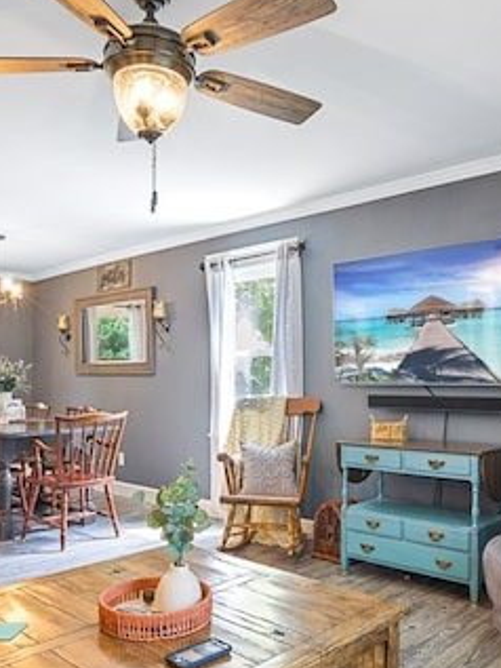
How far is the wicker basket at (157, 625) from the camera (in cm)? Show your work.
Edge pixels: (97, 609), (213, 609)
Actual span: about 31.6 cm
Span in pixels = 213 - 97 = 116 px
Focal length: about 620 px
Distance = focal length * actual span / span in pixels = 620 * 31.6 / 116 = 168.9 cm
